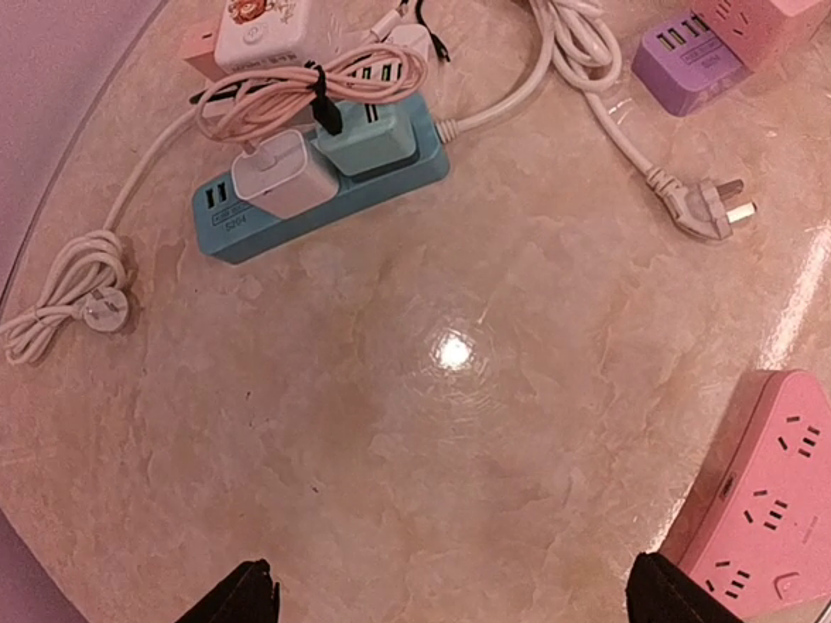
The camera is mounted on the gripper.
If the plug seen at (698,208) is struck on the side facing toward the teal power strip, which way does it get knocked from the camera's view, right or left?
right
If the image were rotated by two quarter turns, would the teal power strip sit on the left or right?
right
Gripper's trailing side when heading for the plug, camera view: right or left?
left
